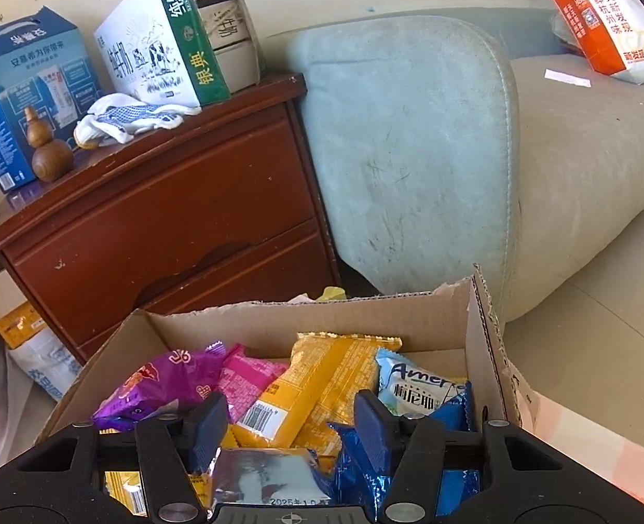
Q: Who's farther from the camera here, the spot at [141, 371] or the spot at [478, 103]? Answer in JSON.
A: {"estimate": "spot at [478, 103]"}
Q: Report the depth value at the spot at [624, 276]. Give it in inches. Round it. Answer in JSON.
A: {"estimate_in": 27}
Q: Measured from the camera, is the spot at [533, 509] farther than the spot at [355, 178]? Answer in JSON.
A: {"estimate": false}
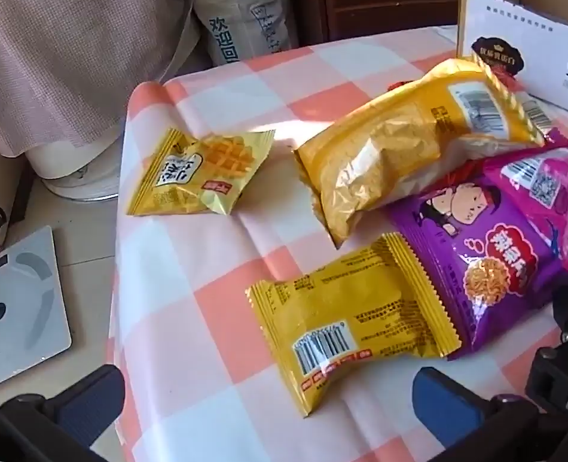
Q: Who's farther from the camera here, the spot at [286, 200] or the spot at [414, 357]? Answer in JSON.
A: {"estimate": "spot at [286, 200]"}
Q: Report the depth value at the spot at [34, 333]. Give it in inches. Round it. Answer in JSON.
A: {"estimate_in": 23}
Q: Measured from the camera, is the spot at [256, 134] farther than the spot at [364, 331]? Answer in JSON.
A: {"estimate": true}
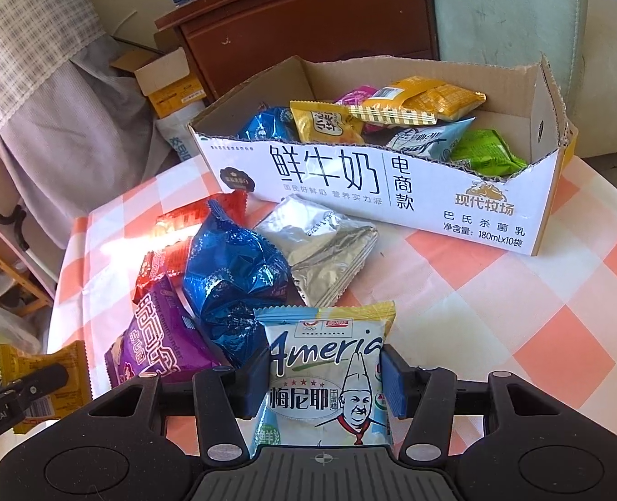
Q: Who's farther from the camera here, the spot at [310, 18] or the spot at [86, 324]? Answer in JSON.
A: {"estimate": "spot at [310, 18]"}
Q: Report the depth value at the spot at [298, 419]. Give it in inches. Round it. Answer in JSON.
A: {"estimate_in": 5}
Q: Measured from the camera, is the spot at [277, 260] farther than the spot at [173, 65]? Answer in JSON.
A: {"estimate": false}
